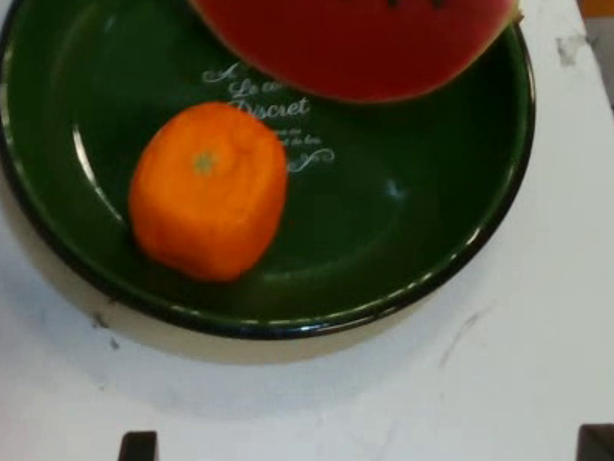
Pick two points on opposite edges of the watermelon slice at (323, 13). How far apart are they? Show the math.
Actual span ≈ 13.3 cm
Edges: (198, 13), (518, 13)
Apparent span = 518 - 198 = 320 px
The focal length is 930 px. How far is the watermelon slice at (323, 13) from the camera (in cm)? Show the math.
Distance from the camera = focal length * actual span / apparent span = 930 * 13.3 / 320 = 38.7 cm
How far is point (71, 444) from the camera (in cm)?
36.3
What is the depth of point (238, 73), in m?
0.422
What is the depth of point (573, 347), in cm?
38.3
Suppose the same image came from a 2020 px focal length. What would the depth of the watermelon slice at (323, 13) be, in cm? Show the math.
Distance from the camera = focal length * actual span / apparent span = 2020 * 13.3 / 320 = 84.0 cm
